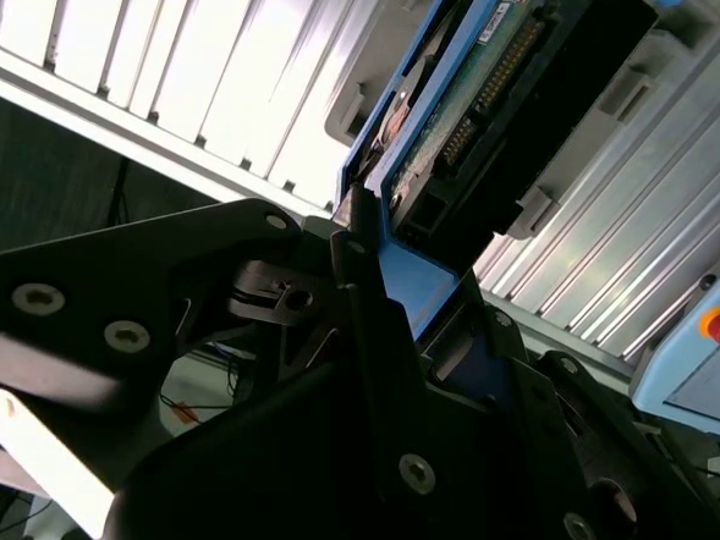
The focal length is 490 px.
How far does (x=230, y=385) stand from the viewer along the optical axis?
136.8 centimetres

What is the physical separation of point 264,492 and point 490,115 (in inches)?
3.93

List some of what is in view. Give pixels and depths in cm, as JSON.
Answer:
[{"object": "disk", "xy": [481, 82], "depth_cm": 12.0}]

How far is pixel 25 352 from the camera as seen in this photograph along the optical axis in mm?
63

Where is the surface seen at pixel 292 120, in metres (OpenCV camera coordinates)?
(-0.054, -0.120, 0.390)

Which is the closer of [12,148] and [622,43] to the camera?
[622,43]

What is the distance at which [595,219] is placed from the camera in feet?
1.427

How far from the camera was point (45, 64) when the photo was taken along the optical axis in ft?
1.205

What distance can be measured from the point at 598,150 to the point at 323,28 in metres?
0.241

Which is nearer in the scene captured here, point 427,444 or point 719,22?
point 427,444

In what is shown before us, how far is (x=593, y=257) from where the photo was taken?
45.4 centimetres

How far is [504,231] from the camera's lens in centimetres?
13.1

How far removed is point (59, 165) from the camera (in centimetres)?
123.6

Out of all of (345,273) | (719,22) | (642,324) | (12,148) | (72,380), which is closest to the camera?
(72,380)

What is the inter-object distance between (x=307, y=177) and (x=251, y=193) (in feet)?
0.170

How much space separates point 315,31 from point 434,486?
0.360 metres

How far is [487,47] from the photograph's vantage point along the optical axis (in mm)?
128

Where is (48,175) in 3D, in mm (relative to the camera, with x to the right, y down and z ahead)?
(-802, -244, 1249)
